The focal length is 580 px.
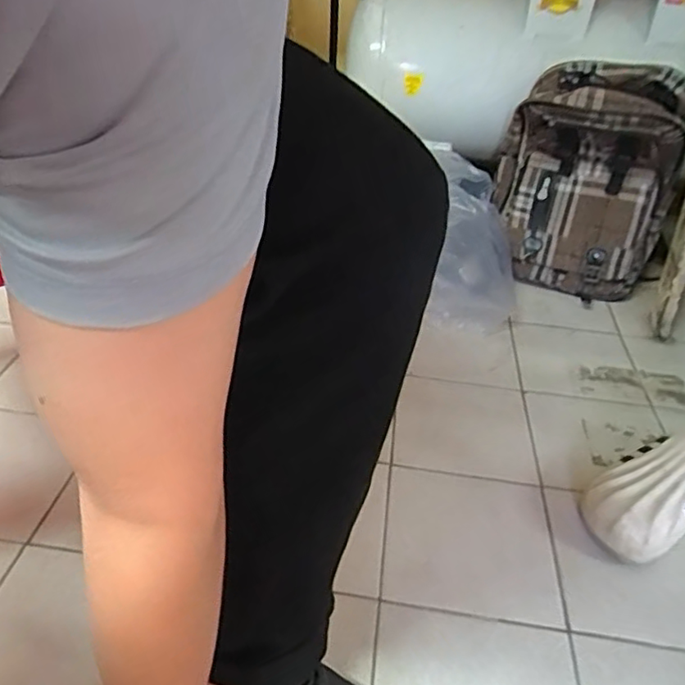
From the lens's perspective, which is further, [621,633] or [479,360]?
[479,360]

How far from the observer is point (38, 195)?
0.176 meters

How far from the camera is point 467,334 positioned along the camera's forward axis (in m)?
0.972

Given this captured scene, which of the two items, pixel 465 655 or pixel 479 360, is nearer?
pixel 465 655

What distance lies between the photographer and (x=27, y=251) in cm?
18.8

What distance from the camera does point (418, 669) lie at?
549 millimetres

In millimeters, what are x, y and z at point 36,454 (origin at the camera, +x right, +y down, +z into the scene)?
(-396, 145, 732)

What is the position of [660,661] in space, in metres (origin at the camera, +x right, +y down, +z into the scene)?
(0.311, 0.313, 0.559)

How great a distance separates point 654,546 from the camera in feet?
2.024

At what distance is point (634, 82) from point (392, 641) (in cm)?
90.2

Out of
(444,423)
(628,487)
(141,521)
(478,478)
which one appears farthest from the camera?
(444,423)

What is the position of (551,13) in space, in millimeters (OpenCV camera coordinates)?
(357, -561, 1029)

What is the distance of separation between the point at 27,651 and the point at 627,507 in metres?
0.641

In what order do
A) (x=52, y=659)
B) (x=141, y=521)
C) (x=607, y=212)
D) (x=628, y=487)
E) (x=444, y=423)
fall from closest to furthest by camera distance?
1. (x=141, y=521)
2. (x=52, y=659)
3. (x=628, y=487)
4. (x=444, y=423)
5. (x=607, y=212)

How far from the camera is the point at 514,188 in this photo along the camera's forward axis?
1114 millimetres

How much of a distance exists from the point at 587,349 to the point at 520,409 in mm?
214

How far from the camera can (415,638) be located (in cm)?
57.3

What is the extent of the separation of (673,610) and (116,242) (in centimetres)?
65.3

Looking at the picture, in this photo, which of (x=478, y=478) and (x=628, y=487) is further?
(x=478, y=478)

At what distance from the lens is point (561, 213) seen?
1.065m

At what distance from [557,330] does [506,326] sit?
9.1 centimetres

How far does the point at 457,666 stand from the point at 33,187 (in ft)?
1.848

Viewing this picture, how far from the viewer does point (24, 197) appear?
6.97 inches
